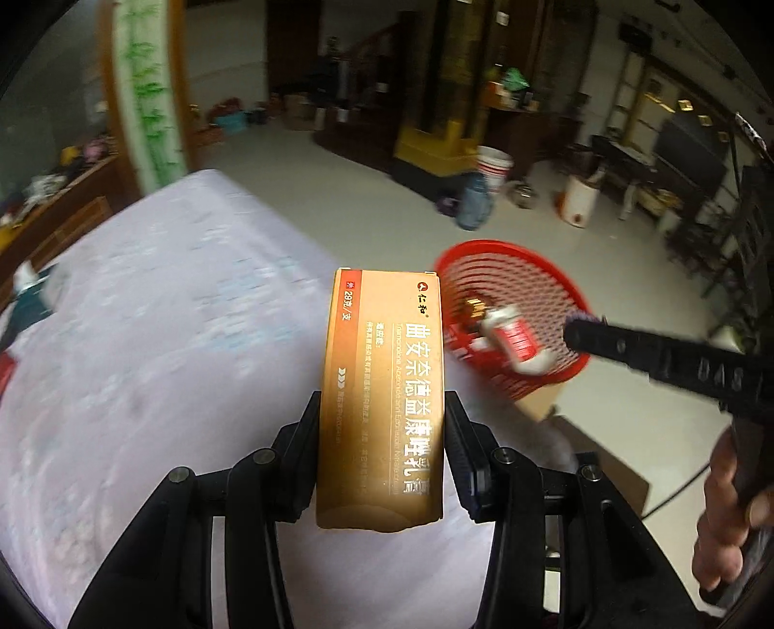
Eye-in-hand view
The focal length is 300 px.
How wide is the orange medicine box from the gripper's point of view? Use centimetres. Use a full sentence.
From the image, the width of the orange medicine box is estimated at 4.5 cm.

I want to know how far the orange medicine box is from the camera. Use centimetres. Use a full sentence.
The orange medicine box sits 9.4 cm from the camera.

